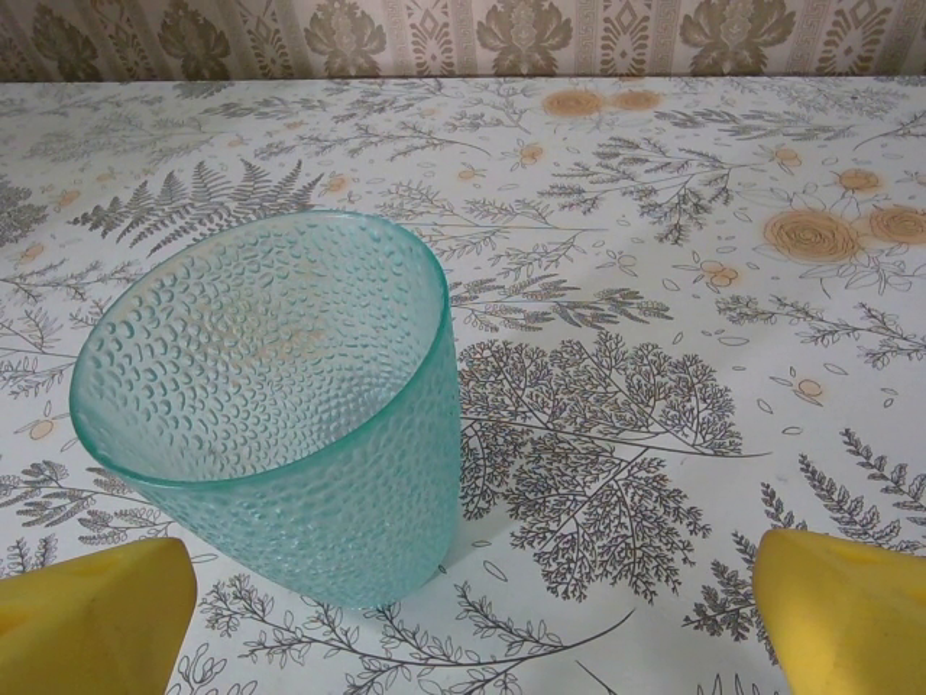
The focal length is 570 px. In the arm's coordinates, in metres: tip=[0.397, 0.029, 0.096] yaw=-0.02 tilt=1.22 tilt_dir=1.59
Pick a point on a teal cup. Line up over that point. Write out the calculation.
Teal cup: at (290, 435)
Where the gripper would land: (505, 691)
Gap right in the image ≈ -0.061 m
Gap up in the image ≈ 0.066 m
Image right, in the arm's axes = (cos(yaw), sin(yaw)) = (cos(-0.02), sin(-0.02)) = (1.000, -0.020)
Image up, in the arm's axes = (-sin(yaw), cos(yaw)) = (0.020, 1.000)
Move = gap right · image right + gap up · image up = -0.061 · (1.000, -0.020) + 0.066 · (0.020, 1.000) = (-0.060, 0.067) m
Target = tip + move = (0.397, 0.029) + (-0.060, 0.067) = (0.337, 0.096) m
Distance to move = √((-0.060)² + 0.067²) = 0.090 m
Lined up to begin with (within 0.02 m)? 0.090 ≥ 0.02, so no
